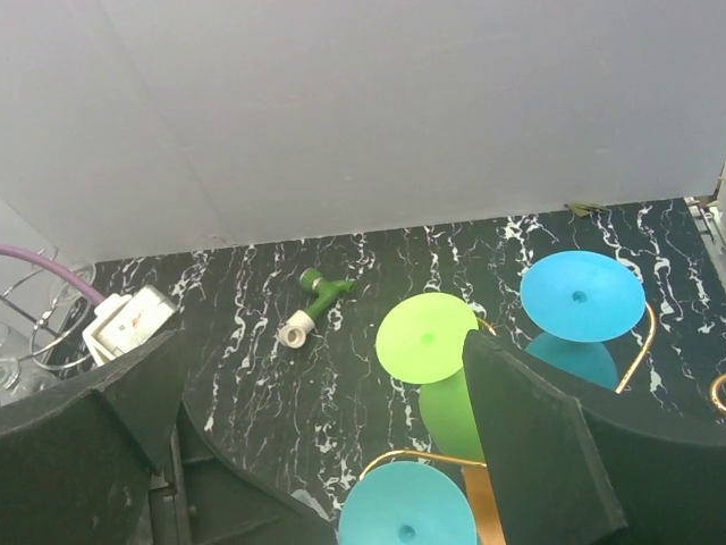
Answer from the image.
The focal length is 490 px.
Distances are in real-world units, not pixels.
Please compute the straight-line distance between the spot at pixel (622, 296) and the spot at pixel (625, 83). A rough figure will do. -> Approx. 44 cm
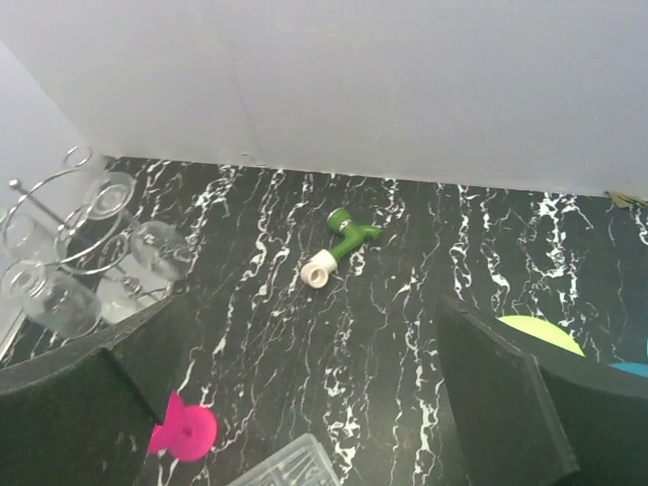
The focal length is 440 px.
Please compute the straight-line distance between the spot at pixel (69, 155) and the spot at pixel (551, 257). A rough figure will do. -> Approx. 92 cm
